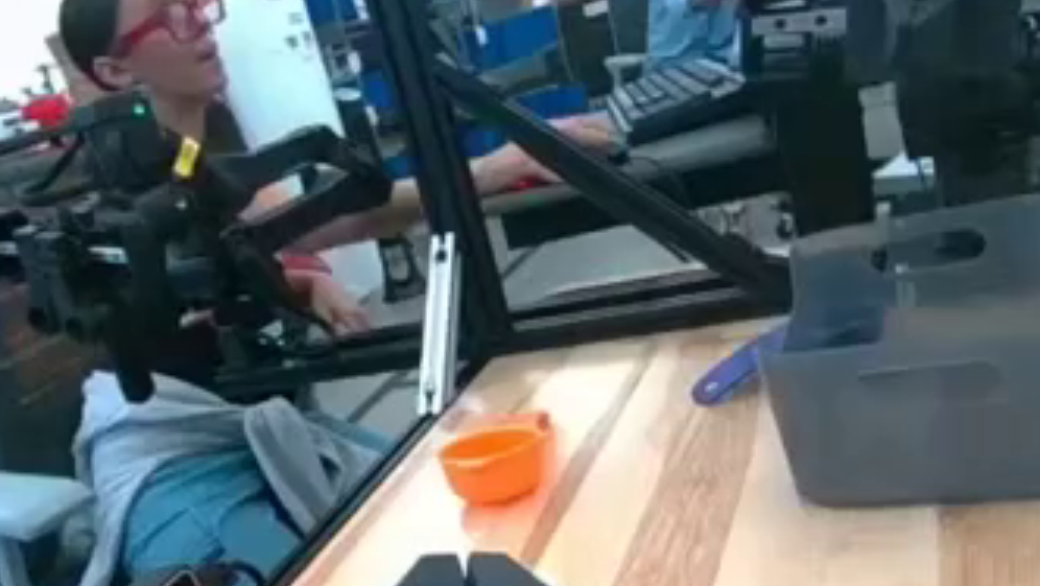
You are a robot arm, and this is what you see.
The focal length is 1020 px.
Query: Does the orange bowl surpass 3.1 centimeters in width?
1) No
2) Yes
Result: 2
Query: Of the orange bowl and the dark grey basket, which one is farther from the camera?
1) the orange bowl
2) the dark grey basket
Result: 1
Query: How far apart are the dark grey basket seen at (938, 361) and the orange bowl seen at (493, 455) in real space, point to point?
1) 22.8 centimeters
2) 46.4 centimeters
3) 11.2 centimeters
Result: 1
